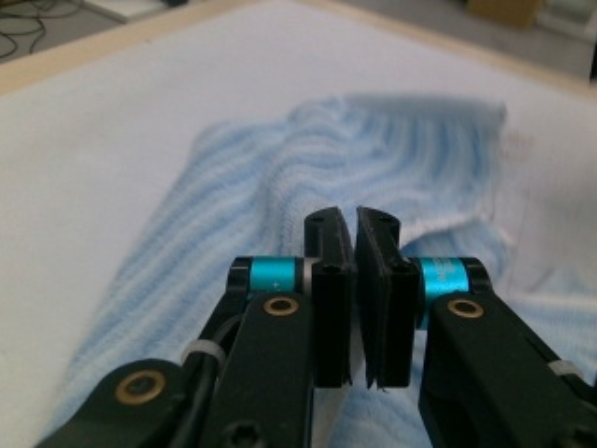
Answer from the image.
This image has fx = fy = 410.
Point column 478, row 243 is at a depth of 208 mm.
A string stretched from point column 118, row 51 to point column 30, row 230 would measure 192 mm.
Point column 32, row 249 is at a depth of 178 mm.
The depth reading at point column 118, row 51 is 317 mm.
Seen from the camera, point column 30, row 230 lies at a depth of 185 mm.
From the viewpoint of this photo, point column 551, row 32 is 2552 mm away.
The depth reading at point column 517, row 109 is 333 mm.
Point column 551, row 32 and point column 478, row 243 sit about 3068 mm from each other.
